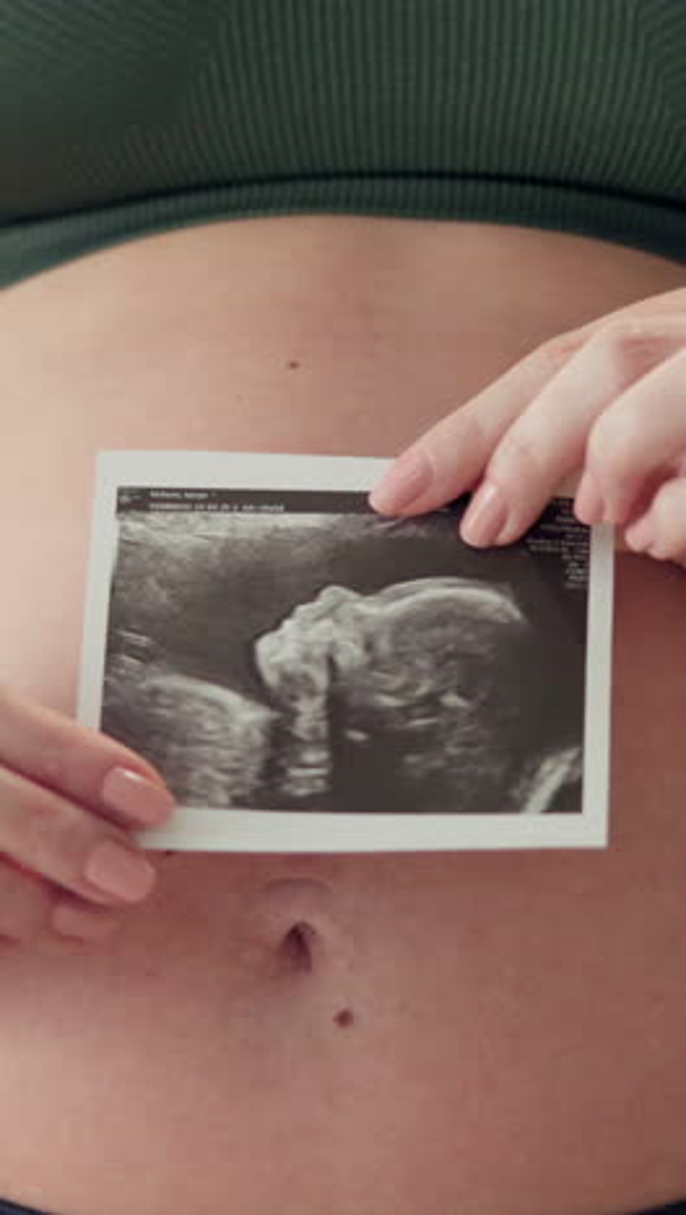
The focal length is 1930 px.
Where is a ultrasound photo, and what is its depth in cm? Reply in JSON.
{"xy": [344, 655], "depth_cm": 39.7}
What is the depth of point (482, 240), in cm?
44.8
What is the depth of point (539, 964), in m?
0.40
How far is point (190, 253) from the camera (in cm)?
45.1
